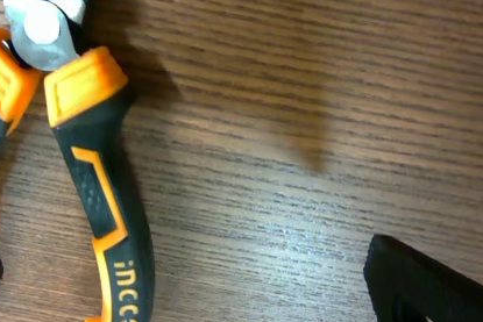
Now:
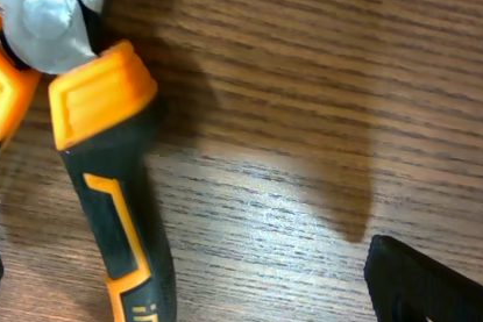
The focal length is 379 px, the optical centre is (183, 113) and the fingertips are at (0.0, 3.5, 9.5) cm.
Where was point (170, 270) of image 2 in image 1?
[146, 235]
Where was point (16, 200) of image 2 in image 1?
[21, 183]
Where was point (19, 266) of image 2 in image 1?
[23, 243]
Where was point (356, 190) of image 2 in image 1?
[303, 168]
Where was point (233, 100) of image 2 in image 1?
[193, 93]
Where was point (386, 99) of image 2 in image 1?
[317, 89]
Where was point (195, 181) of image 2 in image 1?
[167, 163]
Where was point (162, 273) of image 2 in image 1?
[138, 235]
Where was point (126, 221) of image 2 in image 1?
[105, 186]
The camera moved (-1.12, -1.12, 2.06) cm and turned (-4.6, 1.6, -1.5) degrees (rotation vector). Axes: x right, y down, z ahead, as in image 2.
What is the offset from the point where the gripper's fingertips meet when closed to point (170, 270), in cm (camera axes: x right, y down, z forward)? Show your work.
Same point in image 1: (146, 235)
Lens distortion: small
Without the rotation = (146, 235) rotated by (4.6, -1.6, 1.5) degrees = (133, 201)
Disparity in y = 201 - 270 = -69 px
Pixels from centre = 201 - 113 = 88 px
Depth = (focal length * move down - pixels from centre * move ahead) / disparity = (379 * (-1.12) - 88 * 2.06) / (-69) = (-424.48 - 181.28) / (-69) = -605.76 / (-69) = 8.8 cm
Right of the camera = (x - centre x) * depth / focal length = (170 - 183) * 8.8 / 379 = -0.3 cm
Down from the camera = (y - centre y) * depth / focal length = (270 - 113) * 8.8 / 379 = 3.6 cm
Offset = (right, down, depth) - fingertips = (-0.3, 3.6, 8.8) - (0.0, 3.5, 9.5) = (-0.3, 0.1, -0.7) cm
Would closing now pinch that exact spot? yes
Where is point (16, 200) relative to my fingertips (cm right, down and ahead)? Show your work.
Same point in image 1: (21, 183)
Lens distortion: small
Without the rotation = (21, 183) rotated by (4.6, -1.6, 1.5) degrees = (9, 148)
Disparity in y = 148 - 200 = -52 px
Pixels from centre = 148 - 113 = 35 px
Depth = (focal length * move down - pixels from centre * move ahead) / disparity = (379 * (-1.12) - 35 * 2.06) / (-52) = (-424.48 - 72.1) / (-52) = -496.58 / (-52) = 9.5 cm
Right of the camera = (x - centre x) * depth / focal length = (16 - 183) * 9.5 / 379 = -4.2 cm
Down from the camera = (y - centre y) * depth / focal length = (200 - 113) * 9.5 / 379 = 2.2 cm
Offset = (right, down, depth) - fingertips = (-4.2, 2.2, 9.5) - (0.0, 3.5, 9.5) = (-4.2, -1.3, 0.0) cm
Would closing now pinch that exact spot? maybe
